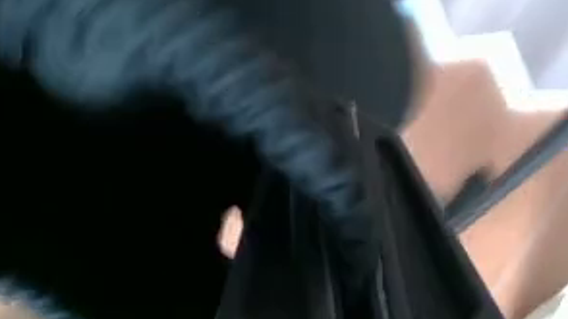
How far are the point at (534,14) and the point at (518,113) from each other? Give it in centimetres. 24.3 cm
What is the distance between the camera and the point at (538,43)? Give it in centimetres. 109.3 cm
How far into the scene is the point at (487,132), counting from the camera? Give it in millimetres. 1237 mm
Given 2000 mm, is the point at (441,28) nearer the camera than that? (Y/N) Y
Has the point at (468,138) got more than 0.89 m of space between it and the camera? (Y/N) Y
